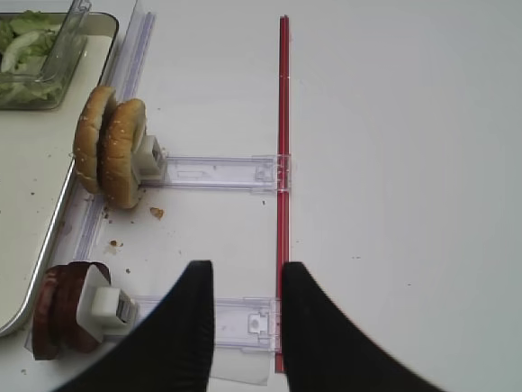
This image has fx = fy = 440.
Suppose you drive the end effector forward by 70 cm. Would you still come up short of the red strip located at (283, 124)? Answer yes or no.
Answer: no
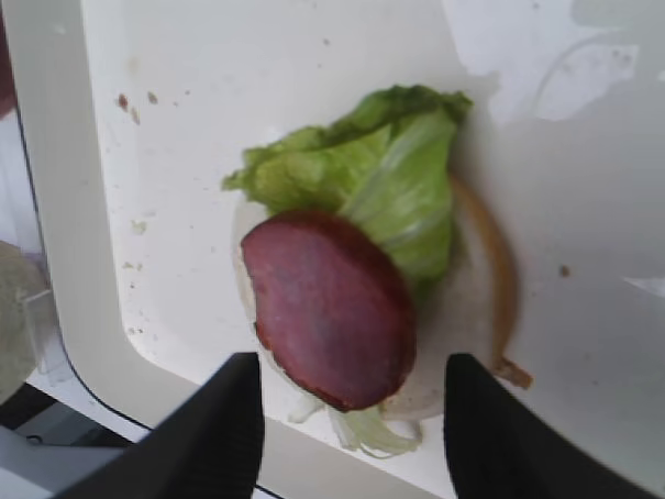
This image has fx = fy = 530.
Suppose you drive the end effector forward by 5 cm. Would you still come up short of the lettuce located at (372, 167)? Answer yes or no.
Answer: no
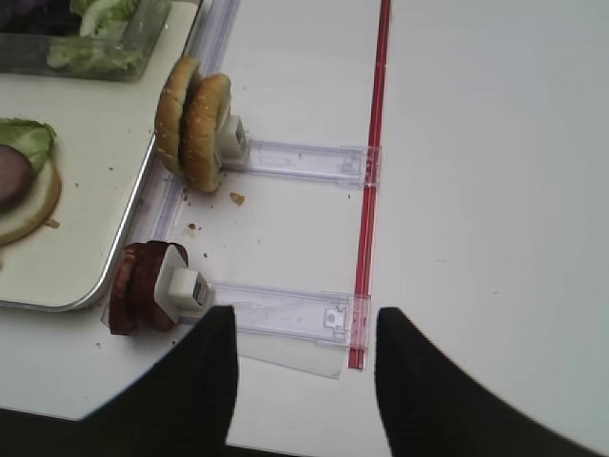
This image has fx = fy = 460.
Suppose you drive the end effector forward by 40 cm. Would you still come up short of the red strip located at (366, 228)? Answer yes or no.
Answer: no
